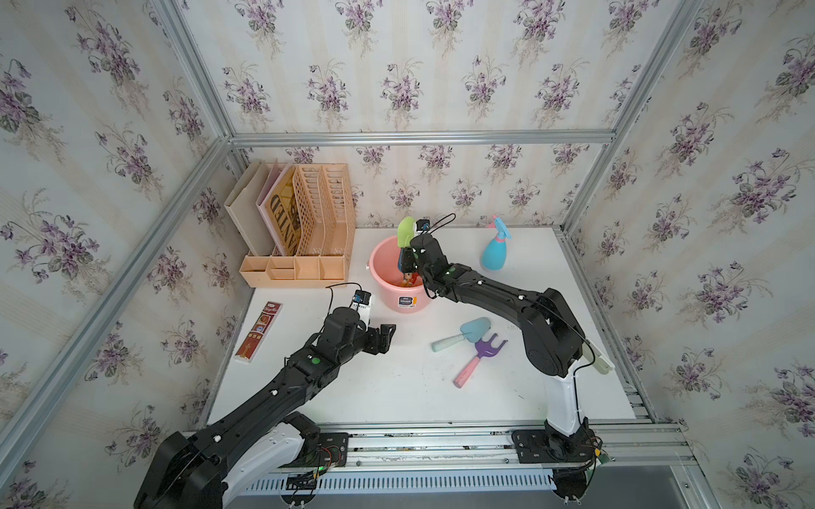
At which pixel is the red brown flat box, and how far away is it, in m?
(266, 318), 0.958 m
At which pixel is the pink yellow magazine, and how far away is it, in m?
(278, 203), 0.940 m
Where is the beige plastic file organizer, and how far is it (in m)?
(323, 214), 1.079 m
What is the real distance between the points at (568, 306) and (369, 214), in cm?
84.9
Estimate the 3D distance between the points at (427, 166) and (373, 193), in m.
0.23
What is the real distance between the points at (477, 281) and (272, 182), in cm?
68.1
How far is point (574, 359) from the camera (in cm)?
56.5
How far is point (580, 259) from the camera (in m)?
1.20
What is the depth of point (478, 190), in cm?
116.0
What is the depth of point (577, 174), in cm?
109.4
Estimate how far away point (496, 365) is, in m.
0.89
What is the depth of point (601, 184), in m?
1.08
